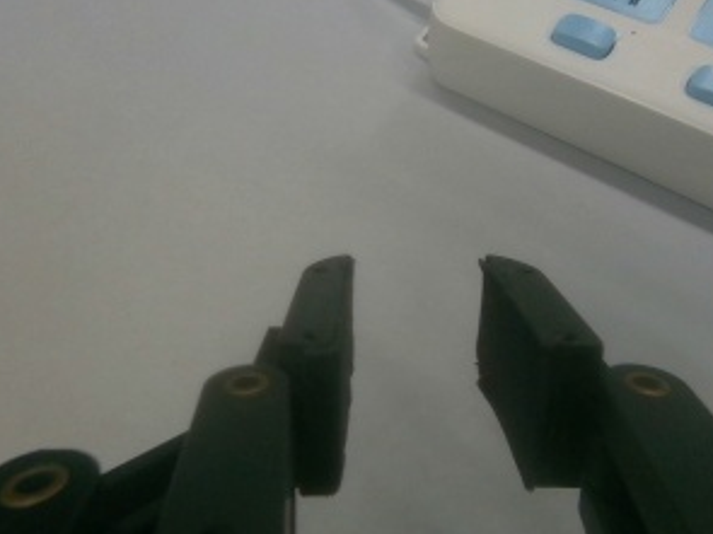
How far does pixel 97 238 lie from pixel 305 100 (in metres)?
0.087

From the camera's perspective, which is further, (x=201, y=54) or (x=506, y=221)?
(x=201, y=54)

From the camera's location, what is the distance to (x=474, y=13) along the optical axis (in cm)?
16.8

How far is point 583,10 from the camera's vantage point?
16.4 cm

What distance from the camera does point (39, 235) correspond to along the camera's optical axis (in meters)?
0.178

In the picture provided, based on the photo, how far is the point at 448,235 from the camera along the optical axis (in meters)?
0.165

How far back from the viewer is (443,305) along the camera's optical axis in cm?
15.5

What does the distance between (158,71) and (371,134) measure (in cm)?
9.1

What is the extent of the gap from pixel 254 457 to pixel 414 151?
0.141 m

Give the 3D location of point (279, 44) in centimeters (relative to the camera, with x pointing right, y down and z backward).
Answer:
(-3.1, -8.9, -20.9)

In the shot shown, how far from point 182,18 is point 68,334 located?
0.456 feet

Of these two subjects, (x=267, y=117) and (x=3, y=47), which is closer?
(x=267, y=117)

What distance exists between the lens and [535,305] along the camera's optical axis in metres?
0.082

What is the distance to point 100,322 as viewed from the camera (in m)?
0.162

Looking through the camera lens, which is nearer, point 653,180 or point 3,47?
point 653,180

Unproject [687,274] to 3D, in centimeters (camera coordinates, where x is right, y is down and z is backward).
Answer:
(9.9, 0.2, -15.3)

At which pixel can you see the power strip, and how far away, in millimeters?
(704, 83), 143 millimeters

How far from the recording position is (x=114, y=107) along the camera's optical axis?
201 mm
